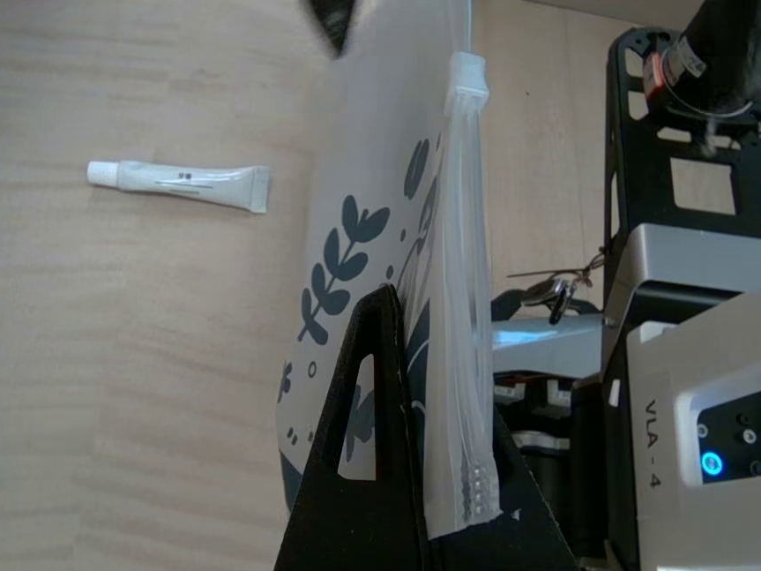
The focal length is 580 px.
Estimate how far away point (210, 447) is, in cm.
21.7
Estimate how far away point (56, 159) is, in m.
0.248
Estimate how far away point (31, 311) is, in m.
0.225
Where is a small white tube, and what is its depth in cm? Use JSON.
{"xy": [180, 180], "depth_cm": 24.3}
